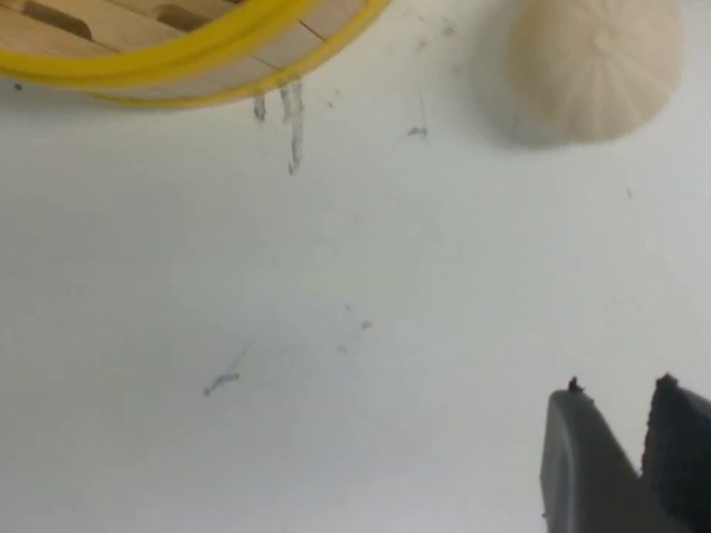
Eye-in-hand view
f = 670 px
In camera coordinates, the spot at column 538, row 180 has a depth of 23 centimeters.
From the viewpoint of this photo, the spot at column 415, row 180 is 24 centimeters away.
Between the spot at column 238, row 333 and the spot at column 17, row 344, the distance is 10 centimeters.
The camera depth at the spot at column 197, row 220 is 26 centimeters.
The photo places the spot at column 118, row 258 at a depth of 27 centimeters.
